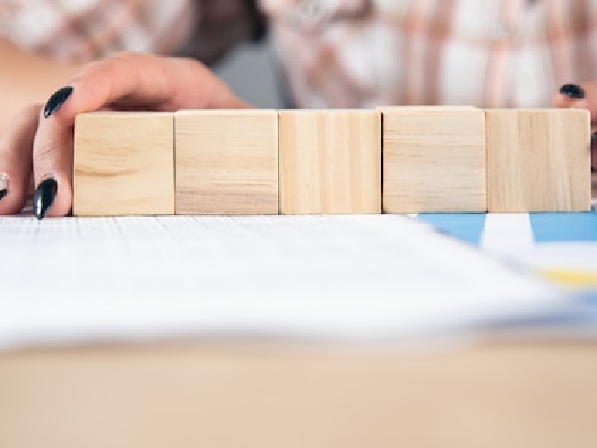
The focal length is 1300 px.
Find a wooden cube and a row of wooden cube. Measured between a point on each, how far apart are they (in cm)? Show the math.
Wooden cube: at (538, 160), depth ≈ 50.6 cm
Row of wooden cube: at (329, 162), depth ≈ 50.2 cm
Difference in the image plane ≈ 8.1 cm
Depth difference = 50.6 - 50.2 = 0.4 cm
Distance = √(difference in the image plane² + depth difference²) = √(8.1² + 0.4²) = 8.1 cm
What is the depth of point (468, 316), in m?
0.334
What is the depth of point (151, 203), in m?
0.509
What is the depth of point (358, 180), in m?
0.502
